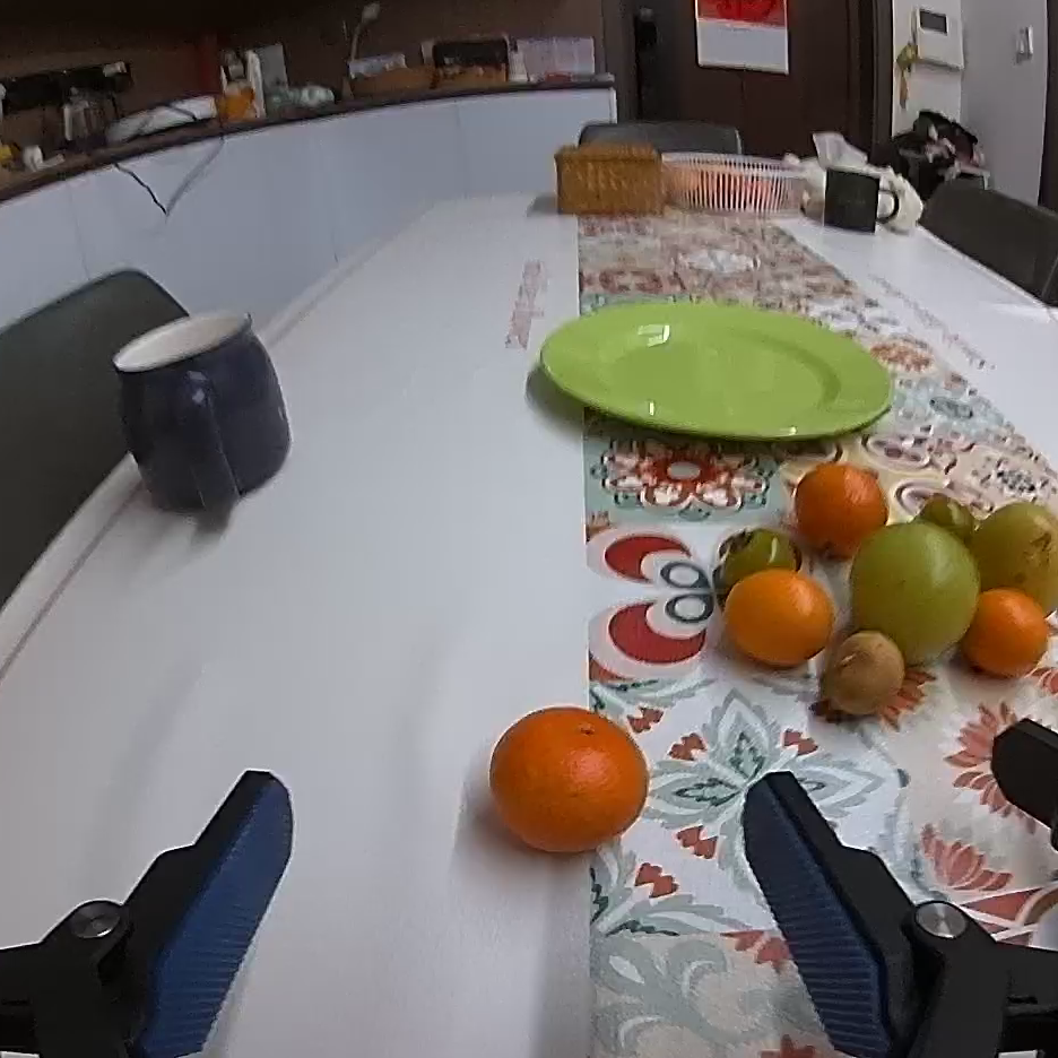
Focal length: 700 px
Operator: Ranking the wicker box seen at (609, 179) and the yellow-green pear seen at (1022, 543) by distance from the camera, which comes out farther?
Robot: the wicker box
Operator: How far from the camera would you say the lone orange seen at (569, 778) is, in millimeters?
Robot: 166 mm
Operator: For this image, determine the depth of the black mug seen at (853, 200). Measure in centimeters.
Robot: 81.6 cm
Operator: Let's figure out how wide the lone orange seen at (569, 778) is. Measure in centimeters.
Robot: 4.1 cm
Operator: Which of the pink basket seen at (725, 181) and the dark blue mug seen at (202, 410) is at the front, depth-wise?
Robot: the dark blue mug
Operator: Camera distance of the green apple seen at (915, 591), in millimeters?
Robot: 200 mm
